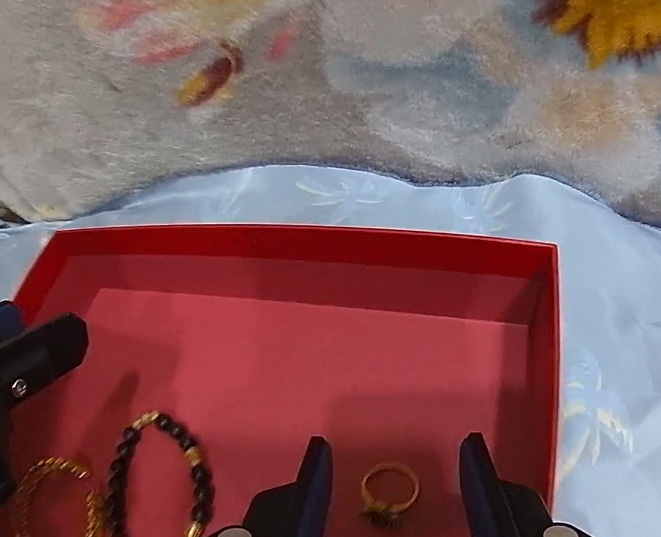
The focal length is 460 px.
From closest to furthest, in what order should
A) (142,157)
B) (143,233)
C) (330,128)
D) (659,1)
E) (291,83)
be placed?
(659,1), (143,233), (291,83), (330,128), (142,157)

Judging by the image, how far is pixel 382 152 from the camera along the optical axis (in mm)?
250

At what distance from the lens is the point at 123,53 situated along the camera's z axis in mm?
228

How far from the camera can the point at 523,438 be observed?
0.148 metres

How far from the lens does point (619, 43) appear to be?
0.148 m

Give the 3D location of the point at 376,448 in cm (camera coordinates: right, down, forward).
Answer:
(1.6, 6.5, 16.0)

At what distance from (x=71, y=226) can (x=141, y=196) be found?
71 mm

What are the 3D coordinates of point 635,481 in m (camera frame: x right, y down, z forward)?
(0.111, 0.076, 0.131)

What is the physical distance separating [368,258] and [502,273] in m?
0.050

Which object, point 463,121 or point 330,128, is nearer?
point 463,121

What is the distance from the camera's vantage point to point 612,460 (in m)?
0.139

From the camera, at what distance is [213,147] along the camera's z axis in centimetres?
27.9

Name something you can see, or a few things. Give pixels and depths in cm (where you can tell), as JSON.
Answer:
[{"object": "dark beaded bracelet", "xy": [161, 486]}, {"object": "twisted gold bangle", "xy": [52, 527]}, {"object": "dark stone", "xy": [390, 493], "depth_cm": 14.7}, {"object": "red tray", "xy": [548, 356], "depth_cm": 12.5}]

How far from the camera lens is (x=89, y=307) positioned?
0.245 m

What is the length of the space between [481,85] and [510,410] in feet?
0.466

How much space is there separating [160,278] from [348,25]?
149mm

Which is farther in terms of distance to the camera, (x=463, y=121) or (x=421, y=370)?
(x=463, y=121)

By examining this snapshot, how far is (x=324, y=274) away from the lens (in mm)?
188
